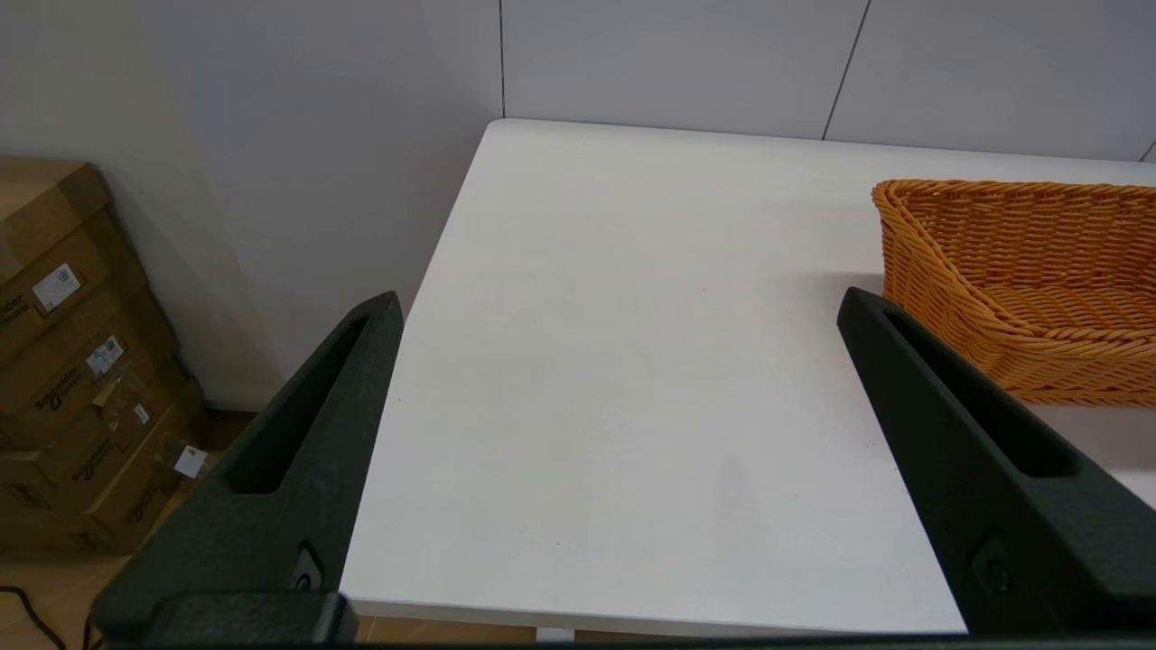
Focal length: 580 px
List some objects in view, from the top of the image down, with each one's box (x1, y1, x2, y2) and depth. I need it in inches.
brown cardboard box: [0, 157, 109, 284]; 30.1 in
brown wicker basket: [872, 180, 1156, 405]; 19.1 in
brown cardboard box: [0, 210, 139, 365]; 30.9 in
brown cardboard box: [0, 290, 176, 450]; 31.9 in
brown cardboard box: [0, 359, 189, 517]; 34.6 in
brown cardboard box: [0, 381, 204, 553]; 39.1 in

